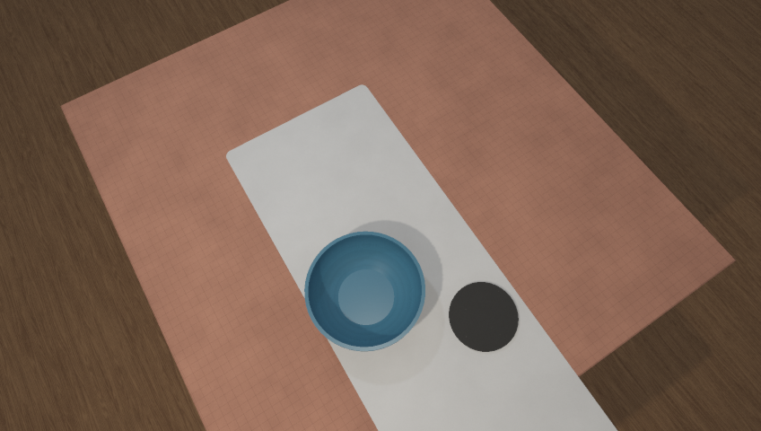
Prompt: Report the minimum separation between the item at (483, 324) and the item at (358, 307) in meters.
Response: 0.045

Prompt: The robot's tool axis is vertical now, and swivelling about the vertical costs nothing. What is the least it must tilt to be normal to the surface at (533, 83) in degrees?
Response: 0

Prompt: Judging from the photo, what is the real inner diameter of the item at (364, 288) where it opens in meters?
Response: 0.132

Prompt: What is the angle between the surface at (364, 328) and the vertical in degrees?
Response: 60

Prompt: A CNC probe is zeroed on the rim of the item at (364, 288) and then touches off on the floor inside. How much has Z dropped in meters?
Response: 0.046

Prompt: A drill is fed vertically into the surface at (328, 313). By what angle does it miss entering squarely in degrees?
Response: 41

